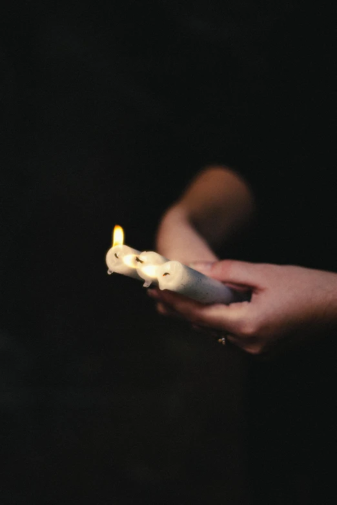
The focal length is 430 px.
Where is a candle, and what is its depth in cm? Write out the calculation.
Location: (195, 284)
Endpoints: (155, 270), (246, 299)
Size in pixels = √((246 − 155)² + (299 − 270)²) = 96 px
Real size ≈ 8.5 cm
Distance = focal length × real size ÷ size in pixels = 430 × 8.5 ÷ 96 = 38.1 cm
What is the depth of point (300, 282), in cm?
47.9
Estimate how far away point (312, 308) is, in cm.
47.7
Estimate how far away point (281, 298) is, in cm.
46.9
